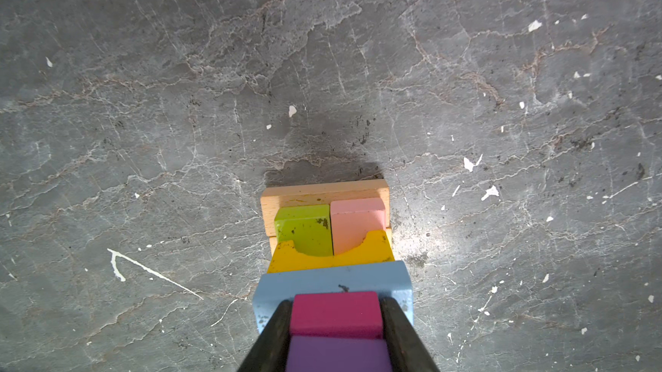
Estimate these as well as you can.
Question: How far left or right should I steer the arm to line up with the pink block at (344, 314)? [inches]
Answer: Right: 0.1 inches

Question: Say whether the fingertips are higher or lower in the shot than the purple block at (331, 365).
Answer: Higher

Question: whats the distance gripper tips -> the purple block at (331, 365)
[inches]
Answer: ~0.9 inches

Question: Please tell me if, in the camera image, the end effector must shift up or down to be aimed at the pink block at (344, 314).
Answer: Up

